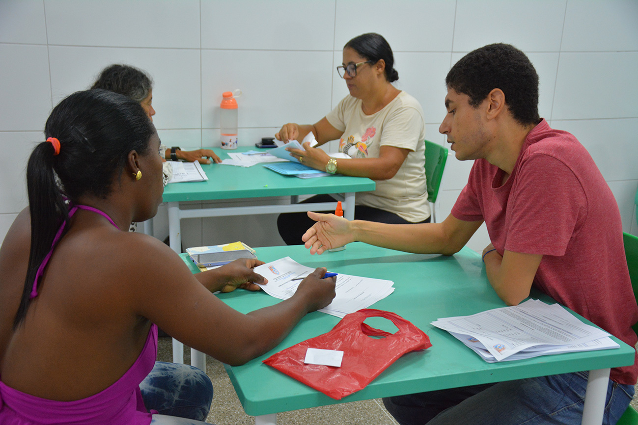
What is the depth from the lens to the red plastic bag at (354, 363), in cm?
100.5
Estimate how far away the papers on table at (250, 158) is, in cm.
275.2
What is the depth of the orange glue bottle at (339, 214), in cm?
157.2
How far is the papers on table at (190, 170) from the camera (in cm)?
236.7
